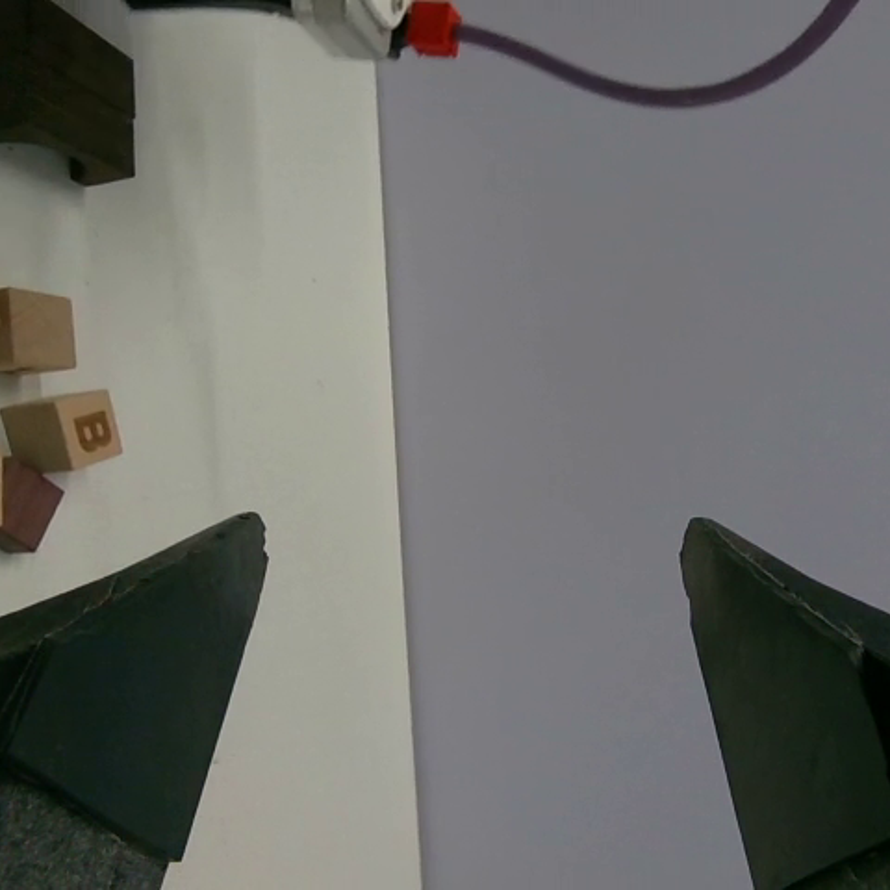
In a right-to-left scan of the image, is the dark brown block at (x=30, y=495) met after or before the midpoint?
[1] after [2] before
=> [1]
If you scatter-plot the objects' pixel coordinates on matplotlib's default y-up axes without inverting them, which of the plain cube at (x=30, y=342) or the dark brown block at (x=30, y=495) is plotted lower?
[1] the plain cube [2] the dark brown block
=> [1]
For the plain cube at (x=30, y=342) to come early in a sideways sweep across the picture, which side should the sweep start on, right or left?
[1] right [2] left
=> [2]
